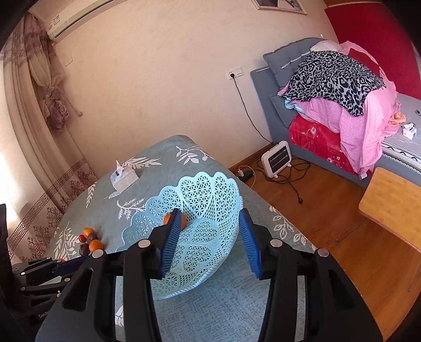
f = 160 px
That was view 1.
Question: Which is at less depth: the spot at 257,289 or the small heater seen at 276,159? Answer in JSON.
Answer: {"result": "spot at 257,289"}

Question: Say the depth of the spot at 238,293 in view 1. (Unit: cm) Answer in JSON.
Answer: {"result_cm": 13.6}

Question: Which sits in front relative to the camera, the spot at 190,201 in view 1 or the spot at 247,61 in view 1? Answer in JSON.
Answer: {"result": "spot at 190,201 in view 1"}

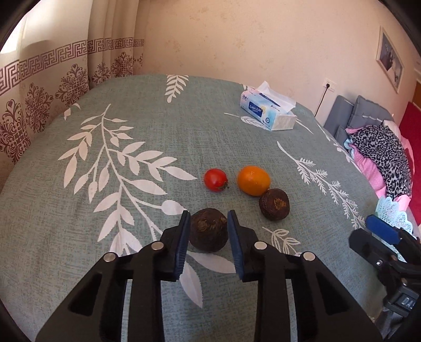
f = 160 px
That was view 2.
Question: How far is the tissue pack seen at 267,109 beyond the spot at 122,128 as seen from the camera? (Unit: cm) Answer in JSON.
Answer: {"result_cm": 7.6}

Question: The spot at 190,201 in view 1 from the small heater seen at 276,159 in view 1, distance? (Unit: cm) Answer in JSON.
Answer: {"result_cm": 122.7}

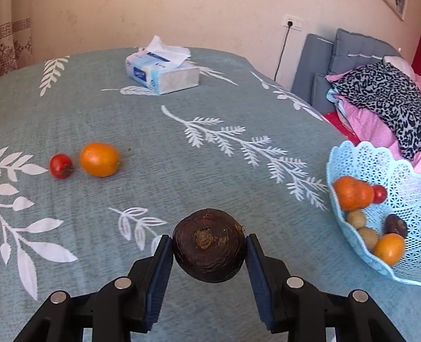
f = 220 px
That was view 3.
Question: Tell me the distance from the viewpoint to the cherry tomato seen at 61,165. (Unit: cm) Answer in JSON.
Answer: {"result_cm": 19.6}

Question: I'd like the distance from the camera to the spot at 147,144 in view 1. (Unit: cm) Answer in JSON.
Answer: {"result_cm": 132.1}

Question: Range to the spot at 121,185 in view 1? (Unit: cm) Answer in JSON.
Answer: {"result_cm": 50.5}

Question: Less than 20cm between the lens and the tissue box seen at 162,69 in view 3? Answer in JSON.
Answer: {"result": false}

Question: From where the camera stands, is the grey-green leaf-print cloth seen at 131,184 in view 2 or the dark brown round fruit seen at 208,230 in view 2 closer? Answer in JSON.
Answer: {"result": "dark brown round fruit"}

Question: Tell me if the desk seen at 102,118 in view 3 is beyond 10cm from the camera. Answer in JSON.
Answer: {"result": true}

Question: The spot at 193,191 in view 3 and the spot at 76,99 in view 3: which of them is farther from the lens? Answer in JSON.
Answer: {"result": "spot at 76,99 in view 3"}

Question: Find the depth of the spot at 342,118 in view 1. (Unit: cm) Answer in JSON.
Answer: {"result_cm": 74.9}

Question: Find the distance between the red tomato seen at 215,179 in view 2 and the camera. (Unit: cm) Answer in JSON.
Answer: {"result_cm": 18.6}

